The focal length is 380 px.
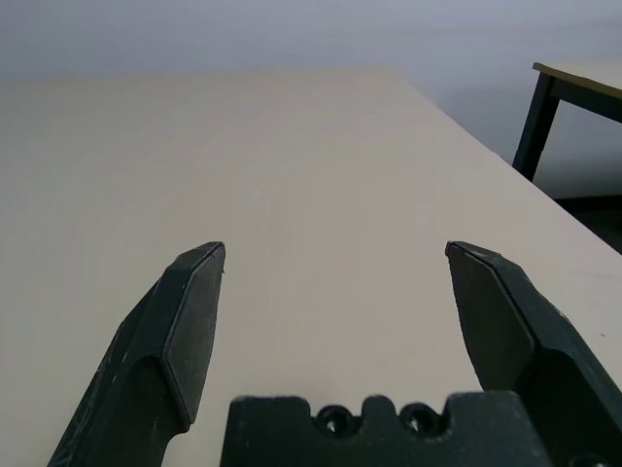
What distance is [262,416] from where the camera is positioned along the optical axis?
61 mm

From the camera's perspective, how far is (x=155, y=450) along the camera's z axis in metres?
0.08

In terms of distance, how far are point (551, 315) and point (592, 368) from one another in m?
0.01

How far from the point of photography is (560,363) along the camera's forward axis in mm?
76

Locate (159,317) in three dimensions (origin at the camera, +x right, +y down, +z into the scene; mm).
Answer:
(-31, 18, 83)

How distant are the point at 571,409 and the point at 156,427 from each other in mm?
82

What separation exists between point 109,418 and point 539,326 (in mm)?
85

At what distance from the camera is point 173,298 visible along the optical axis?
0.289 feet

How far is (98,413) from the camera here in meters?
0.06

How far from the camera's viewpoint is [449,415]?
0.197ft

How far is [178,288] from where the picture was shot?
0.298ft

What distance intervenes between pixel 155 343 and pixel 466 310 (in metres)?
0.08

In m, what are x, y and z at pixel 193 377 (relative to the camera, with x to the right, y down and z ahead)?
(-0.026, 0.035, 0.091)

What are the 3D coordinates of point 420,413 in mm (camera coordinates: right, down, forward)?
(19, 30, 63)

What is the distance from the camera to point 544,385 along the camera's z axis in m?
0.08

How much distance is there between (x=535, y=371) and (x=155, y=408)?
0.261 feet

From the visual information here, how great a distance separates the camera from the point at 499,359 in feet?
0.30
